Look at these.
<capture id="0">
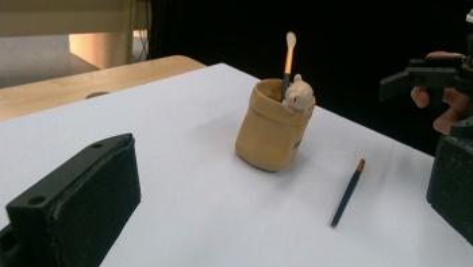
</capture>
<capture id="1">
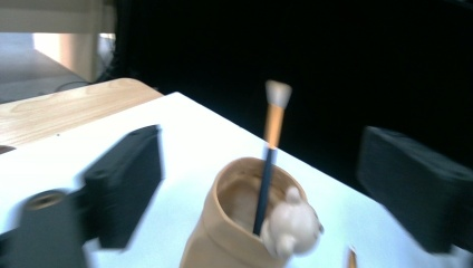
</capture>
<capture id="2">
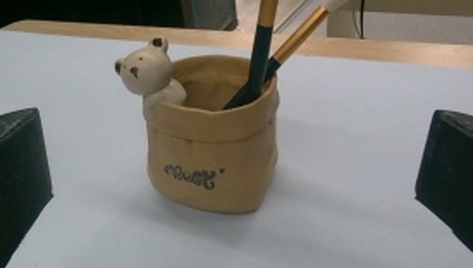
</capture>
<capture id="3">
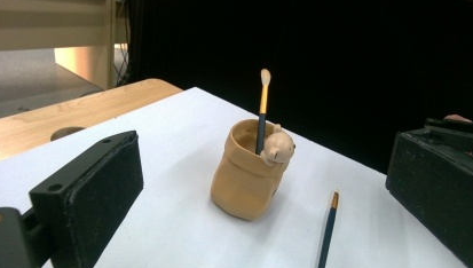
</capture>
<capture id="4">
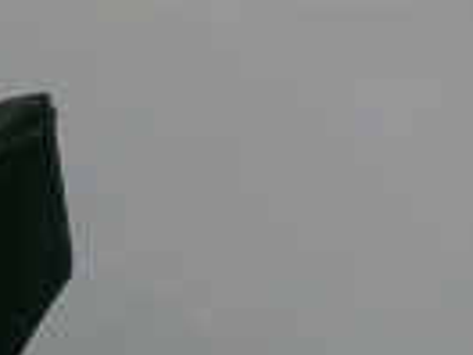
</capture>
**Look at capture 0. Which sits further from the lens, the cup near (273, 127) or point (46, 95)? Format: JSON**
{"result": "point (46, 95)"}

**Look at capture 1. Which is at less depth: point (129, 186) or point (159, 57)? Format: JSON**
{"result": "point (129, 186)"}

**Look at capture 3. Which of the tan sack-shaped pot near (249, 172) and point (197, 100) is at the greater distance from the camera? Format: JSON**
{"result": "point (197, 100)"}

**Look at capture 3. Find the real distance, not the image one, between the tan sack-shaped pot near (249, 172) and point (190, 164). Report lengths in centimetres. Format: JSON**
{"result_cm": 10.4}

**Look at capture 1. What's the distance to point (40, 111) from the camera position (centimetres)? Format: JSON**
{"result_cm": 29.2}

